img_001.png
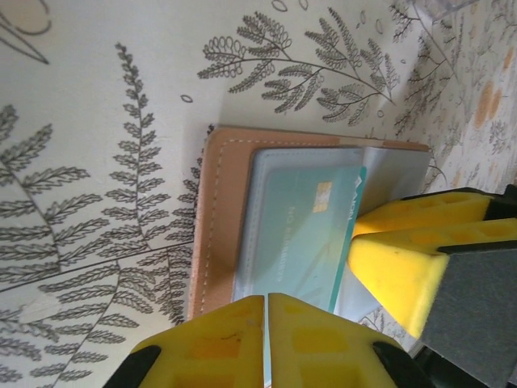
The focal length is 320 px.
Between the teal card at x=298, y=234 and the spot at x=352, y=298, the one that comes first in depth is the teal card at x=298, y=234.
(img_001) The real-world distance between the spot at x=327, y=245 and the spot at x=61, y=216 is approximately 9 cm.
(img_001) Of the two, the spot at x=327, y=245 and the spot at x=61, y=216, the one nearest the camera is the spot at x=61, y=216.
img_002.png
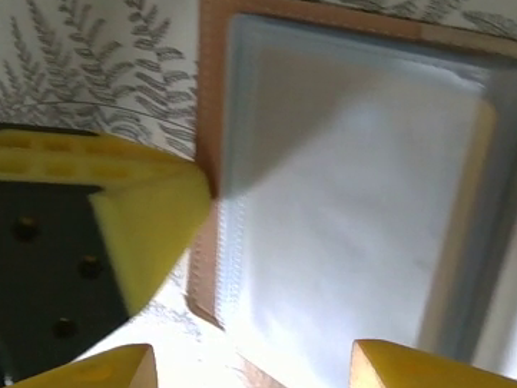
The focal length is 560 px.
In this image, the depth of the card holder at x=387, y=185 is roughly 12 cm.
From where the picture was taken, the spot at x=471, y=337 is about 12 cm away.
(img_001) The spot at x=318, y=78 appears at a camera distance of 11 cm.
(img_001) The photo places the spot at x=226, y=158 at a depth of 9 cm.
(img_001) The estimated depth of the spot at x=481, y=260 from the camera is 10 cm.
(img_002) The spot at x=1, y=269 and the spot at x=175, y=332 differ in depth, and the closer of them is the spot at x=1, y=269.
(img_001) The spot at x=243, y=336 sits 7 cm from the camera.
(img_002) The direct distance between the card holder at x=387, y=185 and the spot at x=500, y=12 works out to 4 cm.
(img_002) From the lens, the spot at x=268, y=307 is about 15 cm away.
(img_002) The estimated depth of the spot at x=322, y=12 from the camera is 12 cm.
